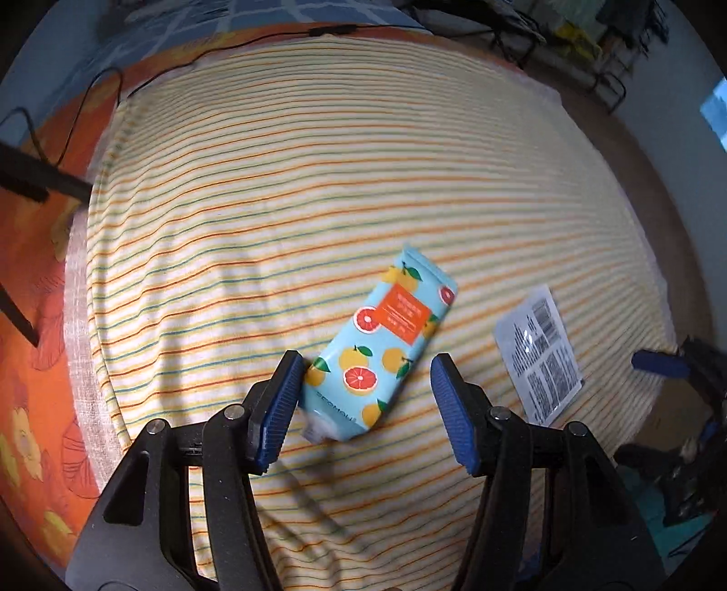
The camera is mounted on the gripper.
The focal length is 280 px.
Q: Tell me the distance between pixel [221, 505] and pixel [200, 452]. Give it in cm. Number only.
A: 2.8
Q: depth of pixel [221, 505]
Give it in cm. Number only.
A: 4.0
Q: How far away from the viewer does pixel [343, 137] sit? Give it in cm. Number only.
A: 16.6
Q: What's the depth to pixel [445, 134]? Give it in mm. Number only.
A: 188
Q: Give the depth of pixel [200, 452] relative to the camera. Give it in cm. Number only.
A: 6.1
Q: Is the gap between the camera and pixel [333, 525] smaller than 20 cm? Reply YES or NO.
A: YES
